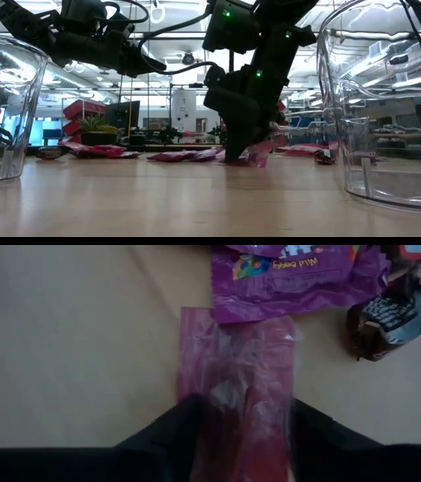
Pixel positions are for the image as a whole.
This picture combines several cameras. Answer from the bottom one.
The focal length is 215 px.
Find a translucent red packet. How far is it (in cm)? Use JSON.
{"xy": [240, 379], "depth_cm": 9.2}
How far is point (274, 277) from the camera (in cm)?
10.2
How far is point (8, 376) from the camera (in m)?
0.108
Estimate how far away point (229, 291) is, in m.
0.107
